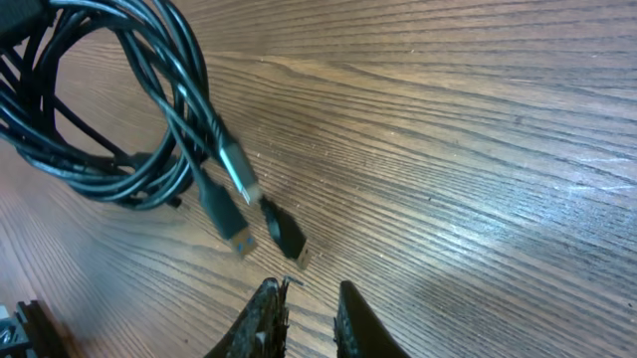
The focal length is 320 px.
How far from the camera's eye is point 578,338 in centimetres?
14.1

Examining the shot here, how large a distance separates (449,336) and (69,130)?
1.875ft

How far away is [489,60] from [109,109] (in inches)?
17.61

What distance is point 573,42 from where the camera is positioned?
0.536 feet

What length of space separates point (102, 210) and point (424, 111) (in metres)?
0.384

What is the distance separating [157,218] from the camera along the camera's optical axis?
323mm

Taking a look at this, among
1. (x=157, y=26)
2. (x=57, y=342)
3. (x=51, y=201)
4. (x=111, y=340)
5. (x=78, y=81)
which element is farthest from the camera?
(x=78, y=81)

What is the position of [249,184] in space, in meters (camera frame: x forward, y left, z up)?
(0.150, 0.031, -0.003)

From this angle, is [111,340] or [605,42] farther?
[111,340]

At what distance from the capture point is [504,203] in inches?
6.53

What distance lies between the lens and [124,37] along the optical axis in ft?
0.487

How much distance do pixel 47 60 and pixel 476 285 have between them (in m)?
0.245

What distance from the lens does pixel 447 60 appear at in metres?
0.197

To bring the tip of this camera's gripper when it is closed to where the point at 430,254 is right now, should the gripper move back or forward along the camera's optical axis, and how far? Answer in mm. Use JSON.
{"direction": "forward", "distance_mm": 85}

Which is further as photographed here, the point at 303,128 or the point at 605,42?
the point at 303,128

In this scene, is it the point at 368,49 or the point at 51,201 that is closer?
the point at 368,49

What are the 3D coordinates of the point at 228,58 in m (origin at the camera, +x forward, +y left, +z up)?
(0.312, 0.085, 0.115)

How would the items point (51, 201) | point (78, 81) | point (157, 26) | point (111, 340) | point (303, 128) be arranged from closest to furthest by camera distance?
point (157, 26) < point (303, 128) < point (111, 340) < point (51, 201) < point (78, 81)

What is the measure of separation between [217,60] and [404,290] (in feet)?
0.894

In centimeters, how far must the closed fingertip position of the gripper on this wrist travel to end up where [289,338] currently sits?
14.4

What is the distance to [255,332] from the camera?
2.43 inches

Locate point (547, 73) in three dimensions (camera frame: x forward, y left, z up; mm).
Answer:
(167, -121, 54)

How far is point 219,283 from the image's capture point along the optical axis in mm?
260

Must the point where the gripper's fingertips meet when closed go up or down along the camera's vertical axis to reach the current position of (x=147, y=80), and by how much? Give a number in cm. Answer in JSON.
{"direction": "up", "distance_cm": 8.0}

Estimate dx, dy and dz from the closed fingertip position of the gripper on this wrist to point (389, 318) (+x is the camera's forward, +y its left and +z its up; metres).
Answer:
(0.090, -0.043, -0.047)

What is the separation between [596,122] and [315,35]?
0.632ft

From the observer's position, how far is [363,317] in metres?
0.069
